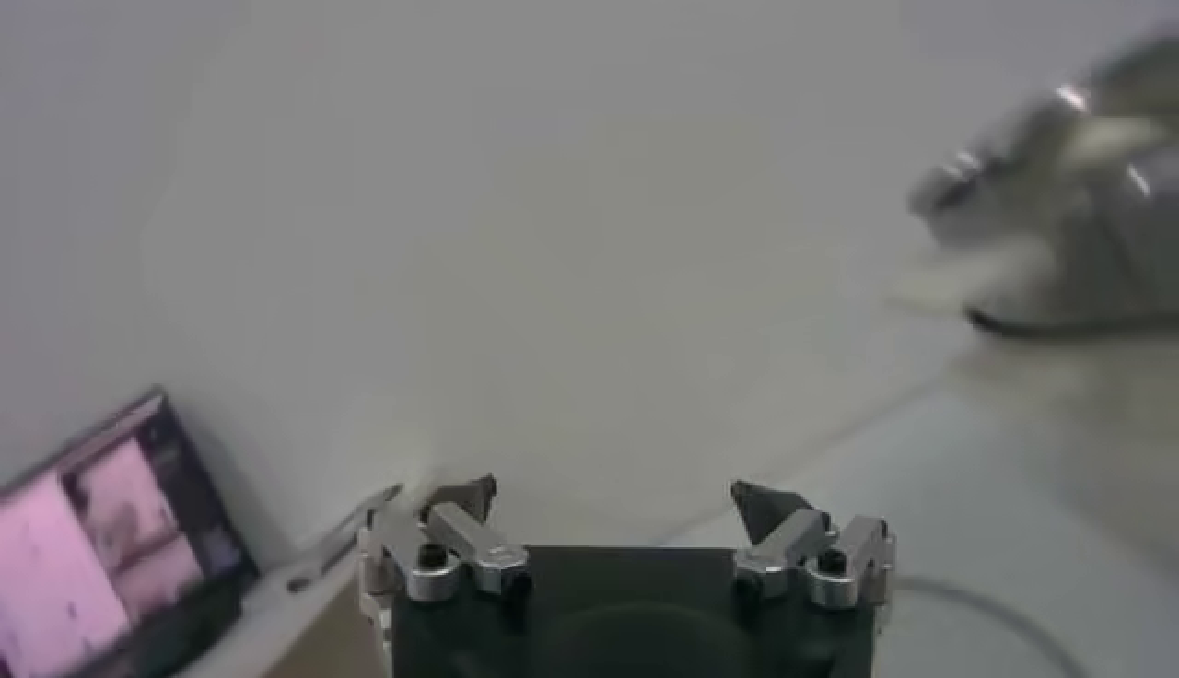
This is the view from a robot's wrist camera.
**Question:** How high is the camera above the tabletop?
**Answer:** Approx. 29.3 cm

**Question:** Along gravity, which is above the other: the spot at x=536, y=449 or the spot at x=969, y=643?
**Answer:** The spot at x=536, y=449

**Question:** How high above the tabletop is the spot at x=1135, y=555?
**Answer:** Approx. 0.0 cm

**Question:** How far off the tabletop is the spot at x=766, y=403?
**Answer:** Approx. 7.1 cm

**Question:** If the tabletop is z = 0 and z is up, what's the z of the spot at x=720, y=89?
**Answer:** Approx. 37.5 cm

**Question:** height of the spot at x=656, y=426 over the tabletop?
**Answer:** Approx. 11.2 cm

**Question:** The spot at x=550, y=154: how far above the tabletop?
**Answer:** Approx. 42.1 cm

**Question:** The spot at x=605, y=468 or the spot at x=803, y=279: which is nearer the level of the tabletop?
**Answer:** The spot at x=605, y=468

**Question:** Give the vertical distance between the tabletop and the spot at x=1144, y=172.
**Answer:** Approx. 21.5 cm

